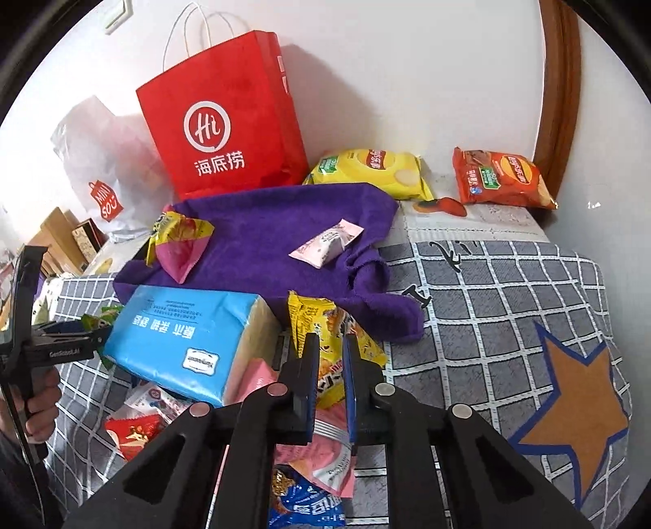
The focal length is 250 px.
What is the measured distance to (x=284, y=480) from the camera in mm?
121

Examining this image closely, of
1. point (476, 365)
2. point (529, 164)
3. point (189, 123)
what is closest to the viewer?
point (476, 365)

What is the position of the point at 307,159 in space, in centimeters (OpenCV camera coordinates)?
(-4.3, -21.4, 42.0)

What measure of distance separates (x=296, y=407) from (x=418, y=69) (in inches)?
17.51

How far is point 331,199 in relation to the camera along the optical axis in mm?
330

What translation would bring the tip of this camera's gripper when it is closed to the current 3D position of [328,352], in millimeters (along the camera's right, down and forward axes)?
(-2, 6, 8)

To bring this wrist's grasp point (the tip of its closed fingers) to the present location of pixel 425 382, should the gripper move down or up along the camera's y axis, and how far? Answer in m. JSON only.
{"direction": "down", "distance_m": 0.042}

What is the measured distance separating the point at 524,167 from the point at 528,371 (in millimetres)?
348

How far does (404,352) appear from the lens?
7.44 inches

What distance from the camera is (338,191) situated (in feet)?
1.069

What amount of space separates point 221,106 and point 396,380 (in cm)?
37.4

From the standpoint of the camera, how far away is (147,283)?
280 mm

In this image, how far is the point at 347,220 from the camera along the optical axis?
1.002 ft

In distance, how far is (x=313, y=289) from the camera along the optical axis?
0.778 ft

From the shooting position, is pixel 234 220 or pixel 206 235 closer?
pixel 206 235

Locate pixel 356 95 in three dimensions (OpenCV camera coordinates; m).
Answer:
(0.041, -0.293, 0.324)

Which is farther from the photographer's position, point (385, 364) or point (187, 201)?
point (187, 201)

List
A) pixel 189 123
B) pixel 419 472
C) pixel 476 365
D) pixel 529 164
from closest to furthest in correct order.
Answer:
pixel 419 472 < pixel 476 365 < pixel 189 123 < pixel 529 164

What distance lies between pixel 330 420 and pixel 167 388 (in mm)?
116

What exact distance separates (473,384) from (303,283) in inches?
7.08

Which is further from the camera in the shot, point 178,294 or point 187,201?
point 187,201

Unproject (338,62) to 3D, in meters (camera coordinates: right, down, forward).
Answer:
(0.012, -0.333, 0.282)

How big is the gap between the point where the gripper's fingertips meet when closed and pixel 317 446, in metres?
0.056

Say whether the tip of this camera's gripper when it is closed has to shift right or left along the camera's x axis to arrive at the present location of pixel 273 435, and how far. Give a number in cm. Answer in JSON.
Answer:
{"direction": "left", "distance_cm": 1.8}

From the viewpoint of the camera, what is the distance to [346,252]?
25.7cm

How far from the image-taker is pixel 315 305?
0.524ft

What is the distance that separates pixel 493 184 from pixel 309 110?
1.048ft
